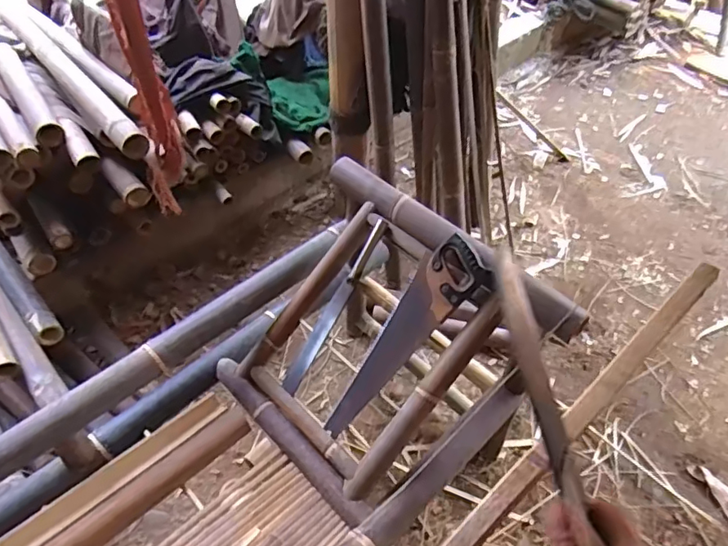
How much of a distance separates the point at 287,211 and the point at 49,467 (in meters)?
1.157

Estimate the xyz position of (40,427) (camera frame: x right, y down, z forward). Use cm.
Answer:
(-57.3, 27.3, 98.7)

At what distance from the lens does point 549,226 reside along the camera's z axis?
200.8 centimetres

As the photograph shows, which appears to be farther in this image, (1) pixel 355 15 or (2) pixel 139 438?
(1) pixel 355 15

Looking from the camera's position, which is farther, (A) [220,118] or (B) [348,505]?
(A) [220,118]

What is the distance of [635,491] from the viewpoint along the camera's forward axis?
1.398 m

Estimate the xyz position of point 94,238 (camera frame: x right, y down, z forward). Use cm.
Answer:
(-79.5, -10.3, 164.2)

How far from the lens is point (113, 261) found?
167.4cm

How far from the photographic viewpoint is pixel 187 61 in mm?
1665

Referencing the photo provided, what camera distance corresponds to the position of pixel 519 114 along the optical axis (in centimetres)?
242.9

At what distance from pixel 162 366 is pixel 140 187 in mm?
553

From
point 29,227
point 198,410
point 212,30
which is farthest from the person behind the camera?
point 212,30

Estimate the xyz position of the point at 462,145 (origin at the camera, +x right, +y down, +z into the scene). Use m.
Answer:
(0.279, -0.362, 1.583)

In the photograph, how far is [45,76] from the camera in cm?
155.5

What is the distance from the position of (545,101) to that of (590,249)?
92.2 cm

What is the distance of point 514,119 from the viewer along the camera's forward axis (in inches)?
94.96

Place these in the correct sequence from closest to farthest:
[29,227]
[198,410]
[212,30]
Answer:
[198,410] → [29,227] → [212,30]

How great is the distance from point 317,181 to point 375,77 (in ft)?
2.597

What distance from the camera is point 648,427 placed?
150.8 cm

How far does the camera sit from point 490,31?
150.8 centimetres

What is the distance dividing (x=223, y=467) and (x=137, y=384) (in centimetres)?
46.3

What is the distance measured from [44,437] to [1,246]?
32.17 inches
